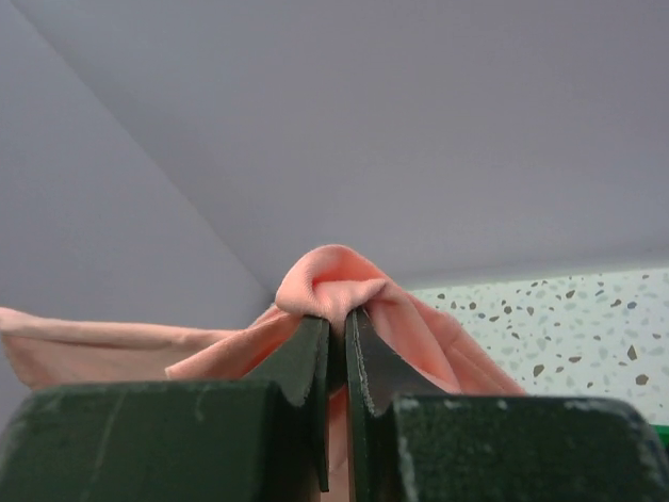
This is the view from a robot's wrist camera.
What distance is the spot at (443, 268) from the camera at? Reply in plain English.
From the viewpoint of this photo, the spot at (443, 268) is 90.8 centimeters away.
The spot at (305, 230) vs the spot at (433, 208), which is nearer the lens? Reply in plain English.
Of the spot at (305, 230) and the spot at (433, 208), the lower depth value goes to the spot at (433, 208).
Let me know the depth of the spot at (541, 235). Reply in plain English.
The distance between the camera and the spot at (541, 235) comes out to 76.0 centimeters.
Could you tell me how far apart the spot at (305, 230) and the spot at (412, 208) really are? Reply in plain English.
The distance separating the spot at (305, 230) and the spot at (412, 208) is roughly 27.1 centimeters.
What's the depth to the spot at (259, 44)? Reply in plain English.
Seen from the camera, the spot at (259, 44) lies at a depth of 67.1 centimeters.
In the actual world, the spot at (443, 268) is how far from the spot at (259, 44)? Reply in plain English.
The estimated distance from the spot at (259, 44) to the spot at (443, 268) is 56.4 centimeters.
